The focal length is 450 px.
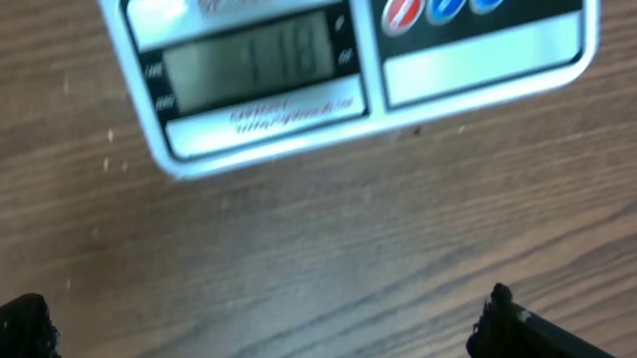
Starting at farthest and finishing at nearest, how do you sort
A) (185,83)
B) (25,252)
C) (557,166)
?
(557,166), (25,252), (185,83)

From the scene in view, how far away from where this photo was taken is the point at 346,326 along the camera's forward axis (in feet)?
0.615

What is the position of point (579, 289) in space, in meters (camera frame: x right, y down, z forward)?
(0.107, 0.045, 0.197)

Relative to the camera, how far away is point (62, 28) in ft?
0.476

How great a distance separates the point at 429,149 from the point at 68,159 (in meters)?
0.134

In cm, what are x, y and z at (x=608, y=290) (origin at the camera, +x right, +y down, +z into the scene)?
(12.0, 4.6, 19.9)

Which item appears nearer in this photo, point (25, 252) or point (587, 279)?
point (25, 252)

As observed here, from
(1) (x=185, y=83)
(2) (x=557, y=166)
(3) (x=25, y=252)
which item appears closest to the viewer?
(1) (x=185, y=83)

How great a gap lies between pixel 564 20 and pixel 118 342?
20.0cm

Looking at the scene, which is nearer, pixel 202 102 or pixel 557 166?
pixel 202 102

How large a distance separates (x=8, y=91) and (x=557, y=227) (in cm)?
21.4

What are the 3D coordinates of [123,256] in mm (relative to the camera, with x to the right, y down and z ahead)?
(-75, 30, 168)

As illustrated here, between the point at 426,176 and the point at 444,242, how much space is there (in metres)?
0.029

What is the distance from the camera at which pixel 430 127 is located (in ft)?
0.564

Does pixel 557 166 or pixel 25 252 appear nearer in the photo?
pixel 25 252

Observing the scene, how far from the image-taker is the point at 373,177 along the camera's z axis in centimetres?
17.4

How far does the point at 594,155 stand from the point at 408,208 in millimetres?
75

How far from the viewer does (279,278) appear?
179mm

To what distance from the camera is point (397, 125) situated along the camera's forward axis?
0.508ft

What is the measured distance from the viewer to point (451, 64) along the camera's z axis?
15.0cm

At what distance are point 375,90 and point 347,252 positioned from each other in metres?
0.066

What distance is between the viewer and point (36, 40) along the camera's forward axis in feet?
0.474

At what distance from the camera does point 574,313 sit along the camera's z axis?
20.0 centimetres
